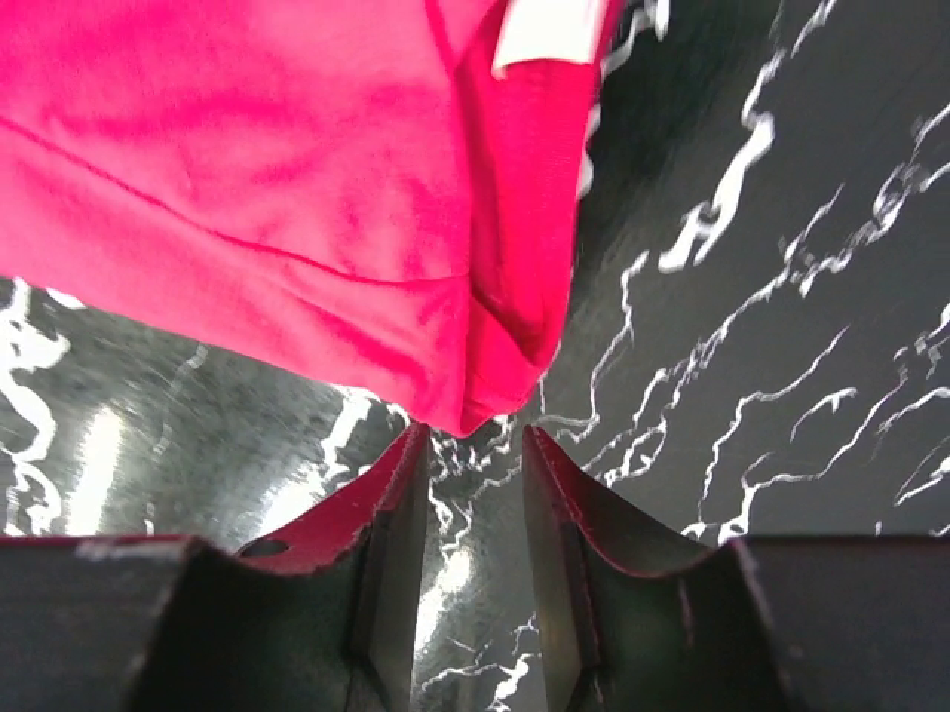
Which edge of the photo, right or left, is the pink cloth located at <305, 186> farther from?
right
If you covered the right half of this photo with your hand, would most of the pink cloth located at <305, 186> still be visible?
yes
